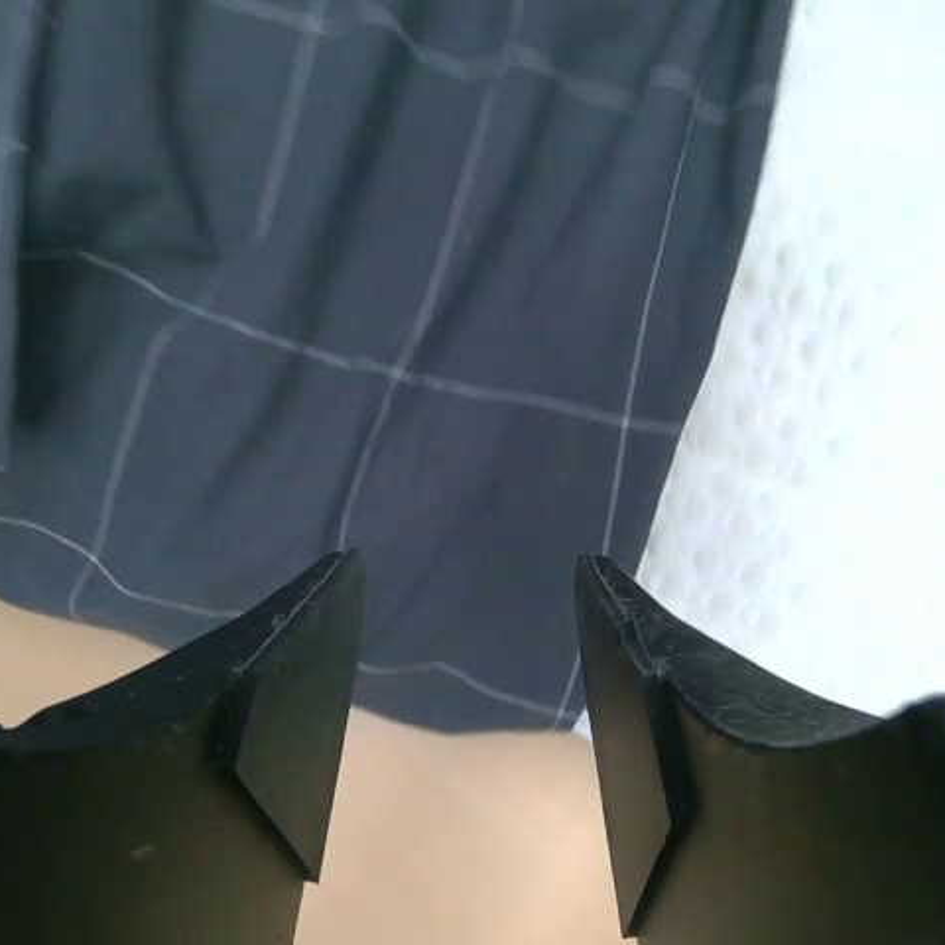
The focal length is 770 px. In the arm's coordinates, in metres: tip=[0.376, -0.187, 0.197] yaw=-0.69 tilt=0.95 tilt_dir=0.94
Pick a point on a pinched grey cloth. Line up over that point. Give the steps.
Pinched grey cloth: at (249, 286)
Going straight down, the gripper lands at: (506, 543)
Error right in the image: about -0.074 m
Error up in the image: about 0.079 m
Image right, in the arm's axes = (cos(yaw), sin(yaw)) = (cos(-0.69), sin(-0.69)) = (0.771, -0.637)
Image up, in the arm's axes = (-sin(yaw), cos(yaw)) = (0.637, 0.771)
Move = error right * image right + error up * image up = -0.074 * (0.771, -0.637) + 0.079 * (0.637, 0.771) = (-0.007, 0.108) m
Target = tip + move = (0.376, -0.187) + (-0.007, 0.108) = (0.369, -0.079) m
Length of the move = sqrt((-0.007)^2 + 0.108^2) = 0.108 m
Already lined up (within 0.02 m)? 0.108 >= 0.02, so no
